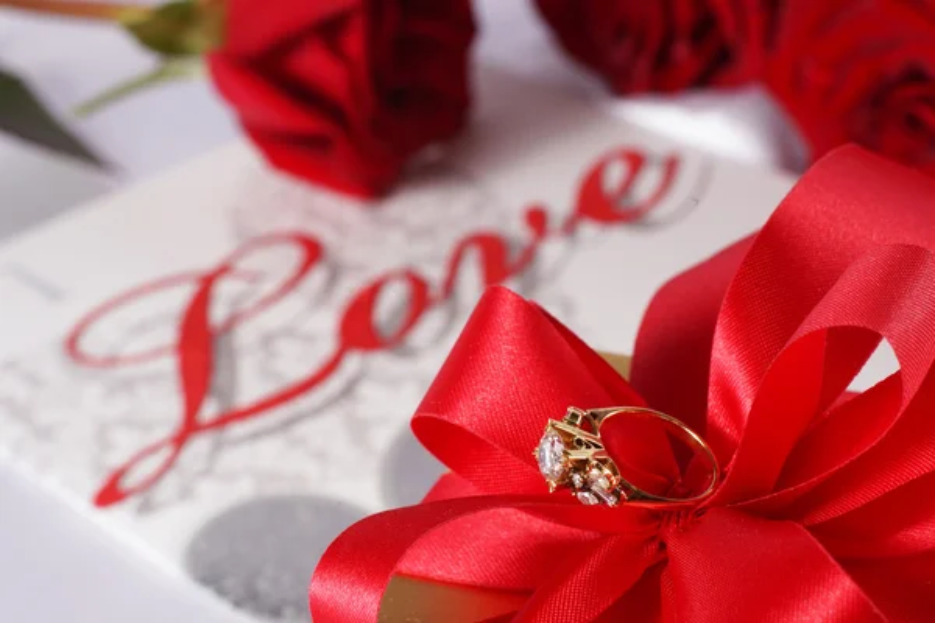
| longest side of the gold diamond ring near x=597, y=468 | 2.5 centimetres |
